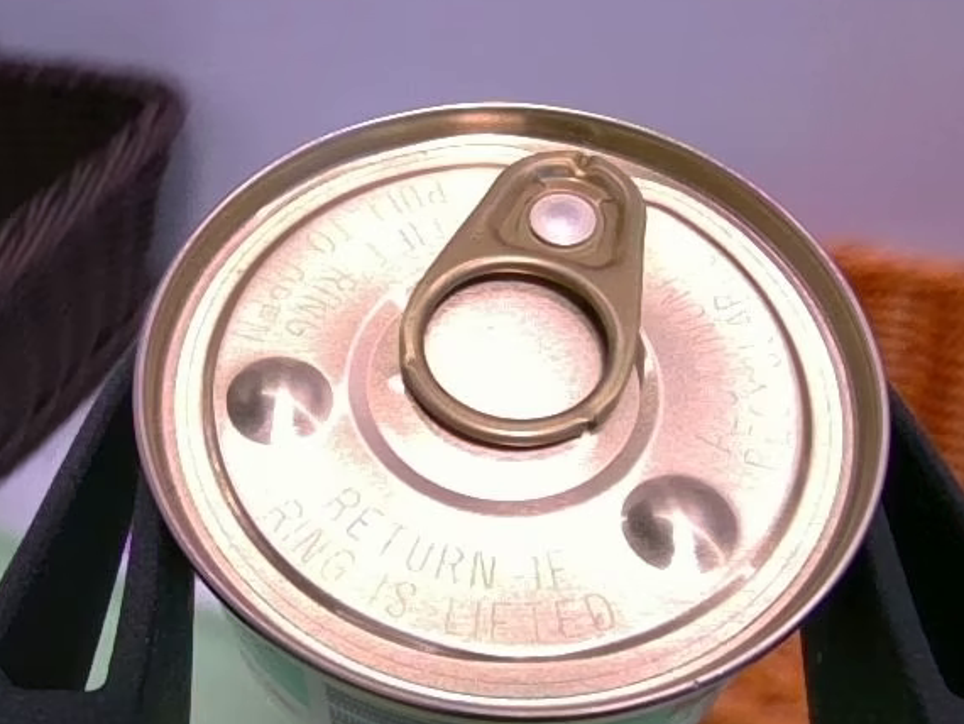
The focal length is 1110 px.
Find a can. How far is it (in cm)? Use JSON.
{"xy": [514, 388], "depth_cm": 10.4}
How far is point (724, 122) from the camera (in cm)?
36.1
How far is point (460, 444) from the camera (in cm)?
10.2
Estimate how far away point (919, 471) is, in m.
0.108
